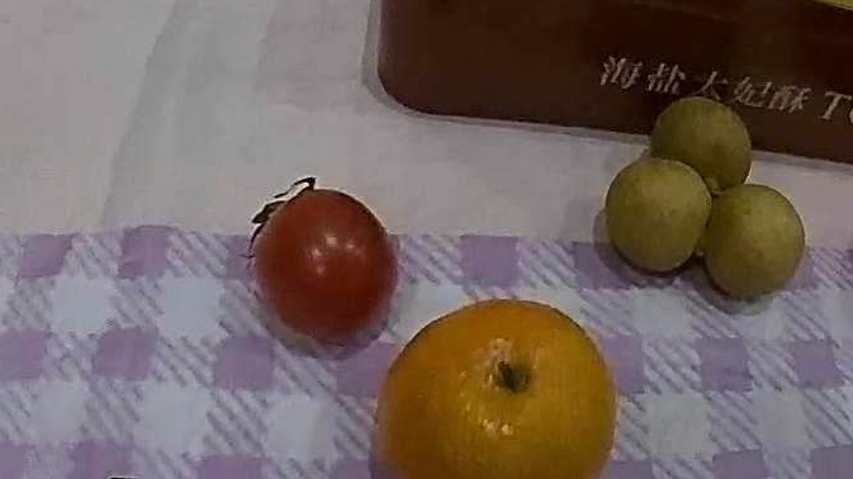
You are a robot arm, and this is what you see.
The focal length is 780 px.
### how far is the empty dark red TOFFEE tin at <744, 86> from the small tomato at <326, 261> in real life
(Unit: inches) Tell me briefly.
Somewhere around 4.5 inches.

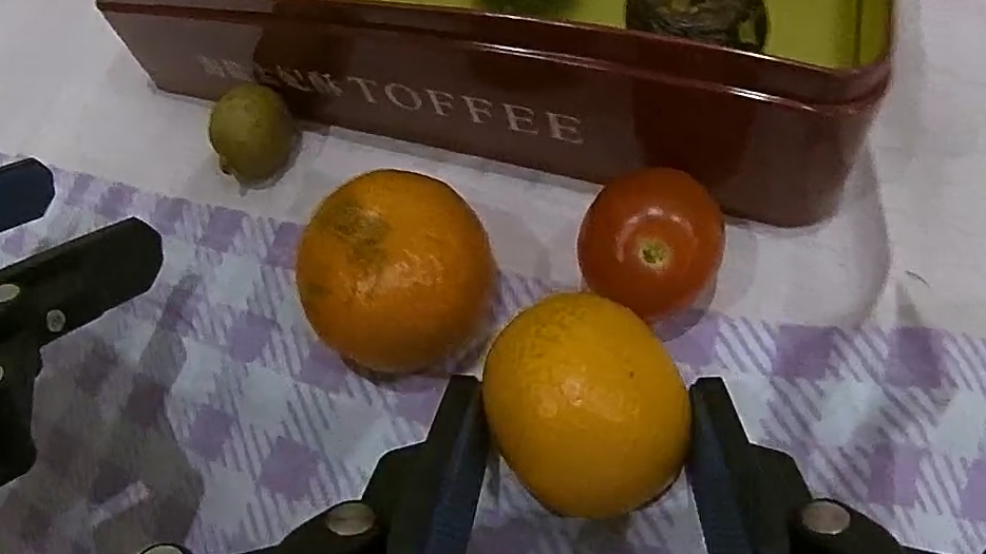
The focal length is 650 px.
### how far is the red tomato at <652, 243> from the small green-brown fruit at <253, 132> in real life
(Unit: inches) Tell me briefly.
Somewhere around 4.3 inches.

